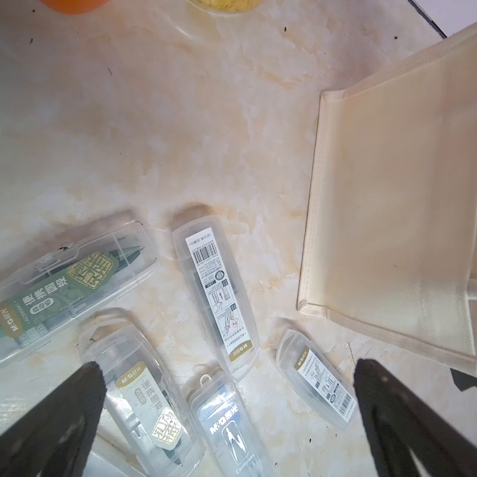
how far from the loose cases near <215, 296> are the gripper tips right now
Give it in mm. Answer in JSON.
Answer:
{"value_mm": 129}
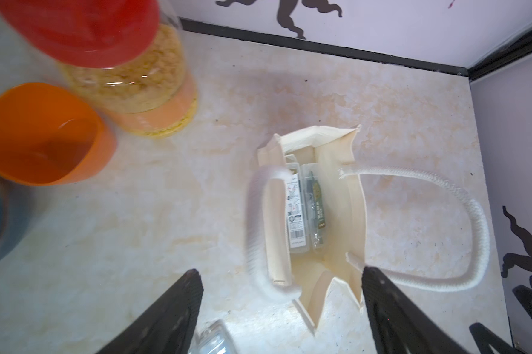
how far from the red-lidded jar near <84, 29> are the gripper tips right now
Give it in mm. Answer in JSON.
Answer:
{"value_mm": 217}
